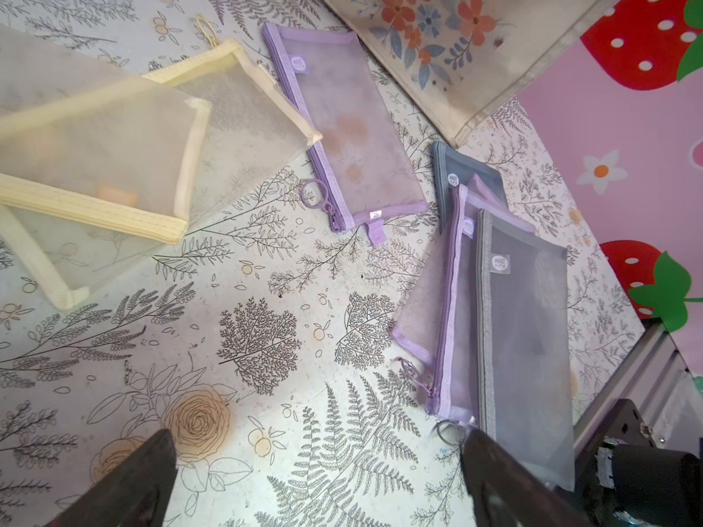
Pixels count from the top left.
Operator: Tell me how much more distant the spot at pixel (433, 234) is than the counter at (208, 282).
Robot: 0.129 metres
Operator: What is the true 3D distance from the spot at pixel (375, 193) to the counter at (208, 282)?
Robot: 0.176 metres
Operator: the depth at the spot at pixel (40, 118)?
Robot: 0.178 metres
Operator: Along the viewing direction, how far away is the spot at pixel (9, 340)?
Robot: 0.138 metres
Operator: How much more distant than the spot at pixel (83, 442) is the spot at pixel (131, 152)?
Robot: 0.058 metres
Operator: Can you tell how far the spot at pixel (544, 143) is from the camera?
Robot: 0.540 metres
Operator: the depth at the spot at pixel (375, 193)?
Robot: 0.298 metres
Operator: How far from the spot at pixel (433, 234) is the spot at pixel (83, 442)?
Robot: 0.317 metres
